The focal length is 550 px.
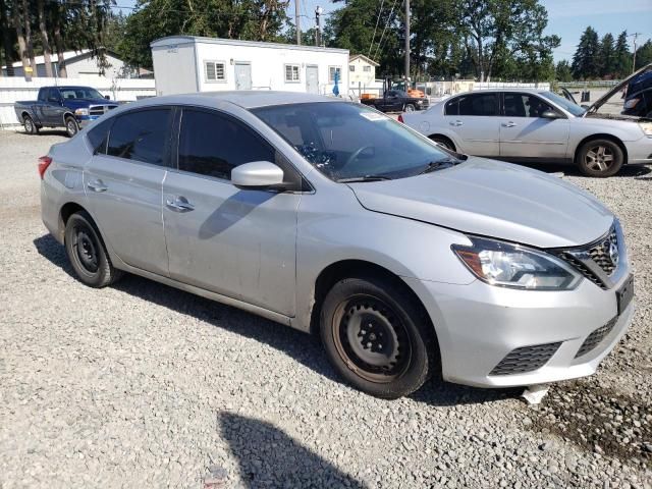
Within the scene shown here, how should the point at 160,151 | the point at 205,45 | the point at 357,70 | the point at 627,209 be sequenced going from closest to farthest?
the point at 160,151, the point at 627,209, the point at 205,45, the point at 357,70

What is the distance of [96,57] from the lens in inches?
2175

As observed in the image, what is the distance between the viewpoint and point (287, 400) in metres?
3.13

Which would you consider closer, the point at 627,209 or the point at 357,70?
the point at 627,209

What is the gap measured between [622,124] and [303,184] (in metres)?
7.92

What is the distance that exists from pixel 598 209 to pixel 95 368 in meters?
3.23

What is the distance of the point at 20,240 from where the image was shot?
6500mm

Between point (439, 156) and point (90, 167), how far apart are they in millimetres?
2792

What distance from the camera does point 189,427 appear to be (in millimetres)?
2914

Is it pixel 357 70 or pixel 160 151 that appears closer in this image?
pixel 160 151

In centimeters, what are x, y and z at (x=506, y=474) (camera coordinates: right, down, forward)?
(83, 105, 252)

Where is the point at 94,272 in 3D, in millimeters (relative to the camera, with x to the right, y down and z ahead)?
(-2023, 245, 4824)

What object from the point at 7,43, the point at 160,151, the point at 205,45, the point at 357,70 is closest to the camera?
the point at 160,151

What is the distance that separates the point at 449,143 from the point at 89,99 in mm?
14243

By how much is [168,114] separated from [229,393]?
6.83 ft

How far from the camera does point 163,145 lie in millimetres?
4039

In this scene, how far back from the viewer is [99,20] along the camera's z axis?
50312mm

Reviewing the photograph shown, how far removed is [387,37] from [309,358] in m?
77.9

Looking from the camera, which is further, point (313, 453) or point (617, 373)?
point (617, 373)

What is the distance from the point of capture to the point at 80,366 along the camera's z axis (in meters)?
3.55

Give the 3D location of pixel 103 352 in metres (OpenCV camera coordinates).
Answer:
(-1.50, 0.73, 3.72)

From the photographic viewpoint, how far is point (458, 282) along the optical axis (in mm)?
2641

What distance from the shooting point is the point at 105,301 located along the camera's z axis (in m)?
4.61
